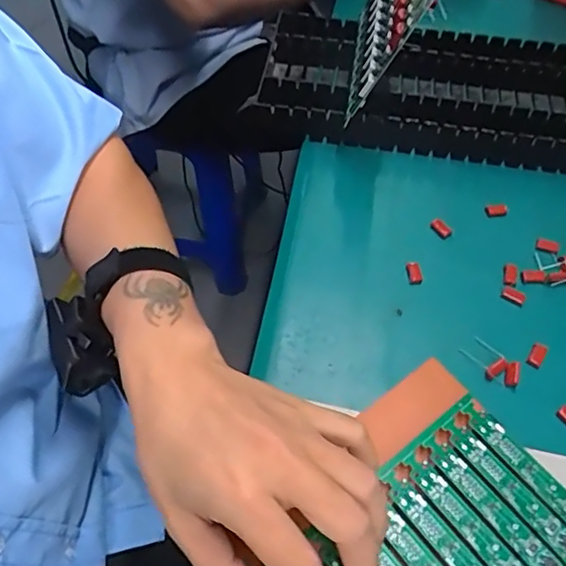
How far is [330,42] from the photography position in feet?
1.68

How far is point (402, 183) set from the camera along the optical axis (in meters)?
0.47

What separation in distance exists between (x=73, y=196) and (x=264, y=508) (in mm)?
253

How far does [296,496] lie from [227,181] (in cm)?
92.7

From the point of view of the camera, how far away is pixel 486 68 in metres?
0.51

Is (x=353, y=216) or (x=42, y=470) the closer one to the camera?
(x=42, y=470)

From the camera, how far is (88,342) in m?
0.36

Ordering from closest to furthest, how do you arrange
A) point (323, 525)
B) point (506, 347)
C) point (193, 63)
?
point (323, 525), point (506, 347), point (193, 63)

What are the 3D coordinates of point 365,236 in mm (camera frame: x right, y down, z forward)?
(66, -37, 448)

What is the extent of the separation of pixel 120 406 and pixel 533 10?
58.9 centimetres

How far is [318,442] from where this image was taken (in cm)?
28.0

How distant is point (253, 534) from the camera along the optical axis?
0.26 metres

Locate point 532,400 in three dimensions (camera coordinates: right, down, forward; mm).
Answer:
(160, 75, 360)

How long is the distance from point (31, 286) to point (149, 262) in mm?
71

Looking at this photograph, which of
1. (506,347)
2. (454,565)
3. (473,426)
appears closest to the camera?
(454,565)

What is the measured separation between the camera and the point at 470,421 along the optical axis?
0.34 m

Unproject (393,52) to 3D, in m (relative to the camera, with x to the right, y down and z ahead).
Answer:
(0.078, -0.162, 0.397)

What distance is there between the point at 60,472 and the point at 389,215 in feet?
1.01

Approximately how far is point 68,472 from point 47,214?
0.588 feet

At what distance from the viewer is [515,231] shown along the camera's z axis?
0.43m

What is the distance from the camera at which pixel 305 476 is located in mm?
266

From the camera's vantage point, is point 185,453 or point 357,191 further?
point 357,191

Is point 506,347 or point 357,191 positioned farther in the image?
point 357,191
